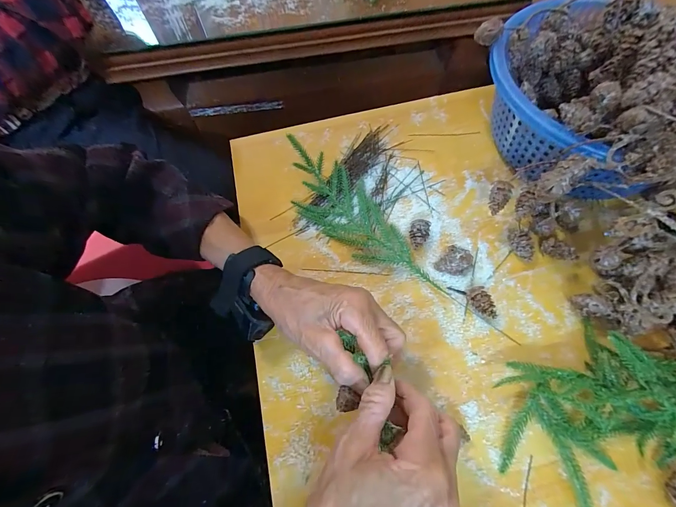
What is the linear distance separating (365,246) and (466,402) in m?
0.187

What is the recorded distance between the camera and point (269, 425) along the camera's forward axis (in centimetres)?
29.6

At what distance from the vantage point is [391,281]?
0.354 m

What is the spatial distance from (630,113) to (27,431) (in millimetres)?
480

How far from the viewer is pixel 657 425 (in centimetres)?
27.9

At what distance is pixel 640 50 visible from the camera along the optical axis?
30.4 cm

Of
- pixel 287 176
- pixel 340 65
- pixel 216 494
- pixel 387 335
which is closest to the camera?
pixel 387 335

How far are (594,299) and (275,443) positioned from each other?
0.334 meters

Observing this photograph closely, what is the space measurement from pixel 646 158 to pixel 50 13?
721mm

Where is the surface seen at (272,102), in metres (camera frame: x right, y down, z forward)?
(-0.142, -0.326, 0.674)

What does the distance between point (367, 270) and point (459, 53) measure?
2.054 feet

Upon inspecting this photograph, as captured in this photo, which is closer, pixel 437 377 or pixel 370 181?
pixel 437 377

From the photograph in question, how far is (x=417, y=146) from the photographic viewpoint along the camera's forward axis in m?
0.437

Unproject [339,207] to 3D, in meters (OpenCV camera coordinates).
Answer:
(0.001, -0.057, 0.390)

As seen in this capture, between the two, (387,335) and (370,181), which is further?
(370,181)

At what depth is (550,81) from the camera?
1.324ft

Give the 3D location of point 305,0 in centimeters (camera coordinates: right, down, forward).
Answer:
(-5.7, -45.0, 55.5)

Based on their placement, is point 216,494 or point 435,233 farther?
point 435,233

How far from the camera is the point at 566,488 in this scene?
0.268m

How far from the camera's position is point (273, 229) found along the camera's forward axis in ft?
1.289

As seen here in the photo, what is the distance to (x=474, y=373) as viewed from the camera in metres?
0.310

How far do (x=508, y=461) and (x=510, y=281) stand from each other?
174 mm

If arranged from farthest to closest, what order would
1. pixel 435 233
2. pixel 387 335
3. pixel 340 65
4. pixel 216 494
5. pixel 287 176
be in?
1. pixel 340 65
2. pixel 287 176
3. pixel 435 233
4. pixel 216 494
5. pixel 387 335
